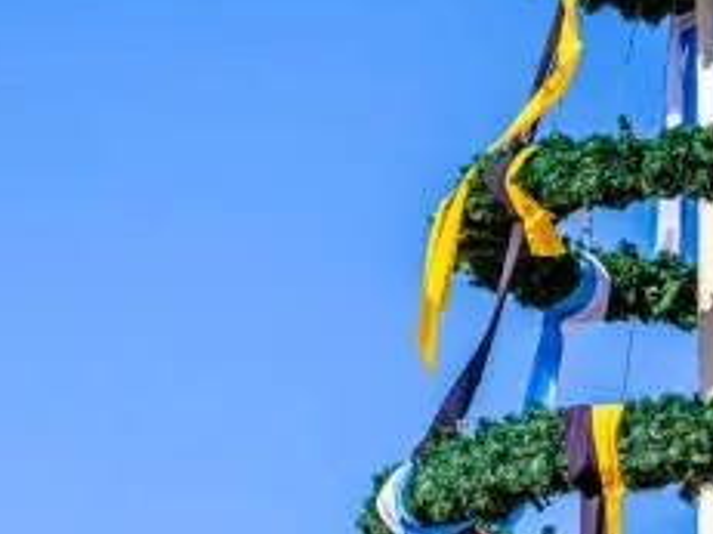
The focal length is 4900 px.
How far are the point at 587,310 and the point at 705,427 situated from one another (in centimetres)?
311

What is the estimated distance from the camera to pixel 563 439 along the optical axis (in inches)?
1421

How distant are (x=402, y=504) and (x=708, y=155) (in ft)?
11.5

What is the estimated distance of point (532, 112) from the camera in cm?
3781

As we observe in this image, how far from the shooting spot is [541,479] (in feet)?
119

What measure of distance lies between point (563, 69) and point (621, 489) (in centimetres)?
385

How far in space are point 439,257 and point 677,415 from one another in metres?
2.87

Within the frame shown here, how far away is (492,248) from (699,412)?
2.96 meters

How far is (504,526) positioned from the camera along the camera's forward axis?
1465 inches

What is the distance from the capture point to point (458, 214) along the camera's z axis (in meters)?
37.7

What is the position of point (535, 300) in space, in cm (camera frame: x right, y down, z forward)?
(141, 27, 3869)

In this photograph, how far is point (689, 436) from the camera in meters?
35.7

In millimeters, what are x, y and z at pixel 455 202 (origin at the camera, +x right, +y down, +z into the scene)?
(760, -499, 37757)

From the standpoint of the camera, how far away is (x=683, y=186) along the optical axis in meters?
36.3

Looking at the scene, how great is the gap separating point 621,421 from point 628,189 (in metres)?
1.87

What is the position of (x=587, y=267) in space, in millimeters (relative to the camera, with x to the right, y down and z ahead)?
(1819, 0, 38544)

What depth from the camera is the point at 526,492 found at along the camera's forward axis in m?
36.4

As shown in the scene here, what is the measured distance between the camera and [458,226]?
37.8m
